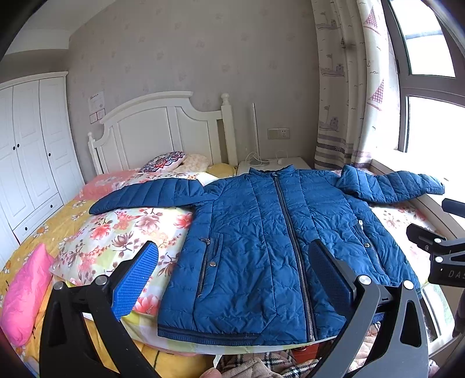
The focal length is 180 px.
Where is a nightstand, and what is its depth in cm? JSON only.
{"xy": [298, 162], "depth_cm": 130.4}
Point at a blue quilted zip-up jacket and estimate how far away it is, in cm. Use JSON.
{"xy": [244, 284], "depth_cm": 29.9}
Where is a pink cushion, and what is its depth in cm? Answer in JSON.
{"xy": [104, 184], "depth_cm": 123.8}
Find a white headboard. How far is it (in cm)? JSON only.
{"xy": [152, 125], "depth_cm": 136.5}
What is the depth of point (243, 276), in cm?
31.6
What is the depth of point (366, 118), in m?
0.587
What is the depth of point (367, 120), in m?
0.587
